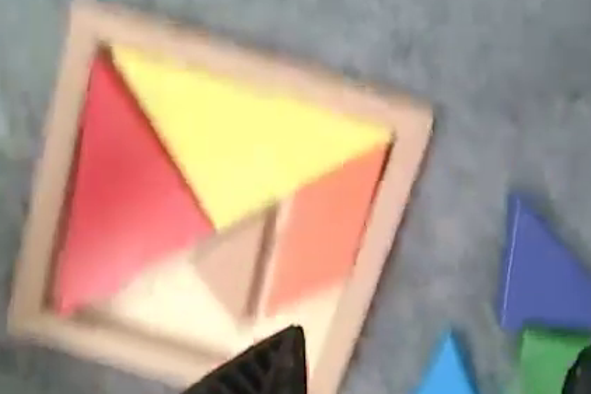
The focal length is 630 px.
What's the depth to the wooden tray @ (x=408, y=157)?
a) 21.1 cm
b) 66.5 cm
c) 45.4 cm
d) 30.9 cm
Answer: a) 21.1 cm
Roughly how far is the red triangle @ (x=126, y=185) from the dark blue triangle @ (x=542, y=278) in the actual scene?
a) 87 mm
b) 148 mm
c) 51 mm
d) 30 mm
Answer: b) 148 mm
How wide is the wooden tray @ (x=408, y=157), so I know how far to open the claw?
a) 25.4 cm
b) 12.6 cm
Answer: b) 12.6 cm
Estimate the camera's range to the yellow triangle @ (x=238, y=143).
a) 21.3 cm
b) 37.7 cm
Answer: a) 21.3 cm
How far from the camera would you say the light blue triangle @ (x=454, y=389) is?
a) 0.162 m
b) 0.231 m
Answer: b) 0.231 m
